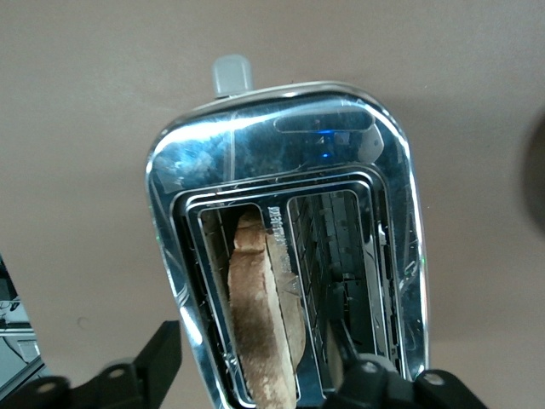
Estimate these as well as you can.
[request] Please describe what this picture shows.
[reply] The picture shows a shiny metallic toaster on a plain, light-coloured surface, with bread in its left slot, its right slot empty and black gripper fingers at the bottom of the view.
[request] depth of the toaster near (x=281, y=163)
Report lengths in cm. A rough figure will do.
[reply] 17
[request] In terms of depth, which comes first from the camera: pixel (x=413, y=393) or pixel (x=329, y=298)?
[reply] pixel (x=413, y=393)
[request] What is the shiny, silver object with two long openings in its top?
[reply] A toaster
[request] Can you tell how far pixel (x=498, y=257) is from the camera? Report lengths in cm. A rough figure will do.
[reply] 35
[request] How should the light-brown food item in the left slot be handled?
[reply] It should be gripped gently by its exposed top edge and lifted straight out so that it does not tear or crumble.
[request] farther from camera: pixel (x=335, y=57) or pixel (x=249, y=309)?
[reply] pixel (x=335, y=57)
